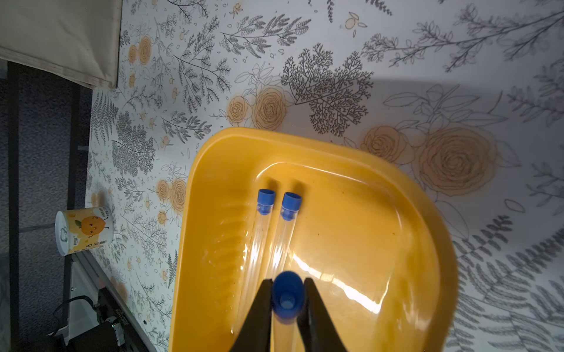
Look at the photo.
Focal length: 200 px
Quick sanity check: is the small printed can closer than 90 cm to the end effector tips?
A: Yes B: No
A: Yes

Gripper pointing at the yellow tray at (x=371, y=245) with under 3 cm of offset from its axis?
A: No B: Yes
A: No

What is the Euclidean distance from the gripper fingertips to the blue cap at (x=288, y=290)?
A: 2 cm B: 9 cm C: 1 cm D: 4 cm
C: 1 cm

